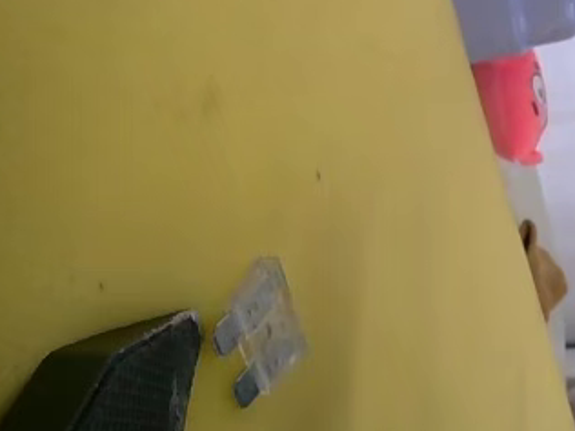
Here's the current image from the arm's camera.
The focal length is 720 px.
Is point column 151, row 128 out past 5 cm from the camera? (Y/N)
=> Y
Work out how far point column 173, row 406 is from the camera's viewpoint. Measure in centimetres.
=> 8.8 cm
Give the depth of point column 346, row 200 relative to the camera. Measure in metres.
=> 0.167 m
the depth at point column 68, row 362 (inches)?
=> 3.0 in
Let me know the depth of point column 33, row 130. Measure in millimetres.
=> 87 mm
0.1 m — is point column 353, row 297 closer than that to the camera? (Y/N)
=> N
